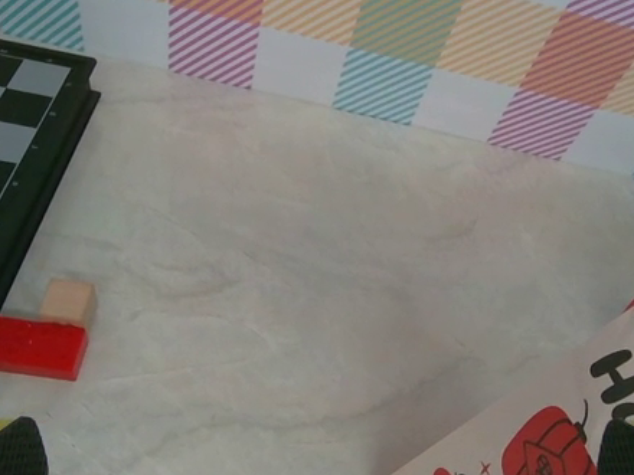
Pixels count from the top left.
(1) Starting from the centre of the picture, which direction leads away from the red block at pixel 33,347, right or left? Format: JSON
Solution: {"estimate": "right"}
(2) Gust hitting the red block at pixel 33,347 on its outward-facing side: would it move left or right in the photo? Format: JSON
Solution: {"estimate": "right"}
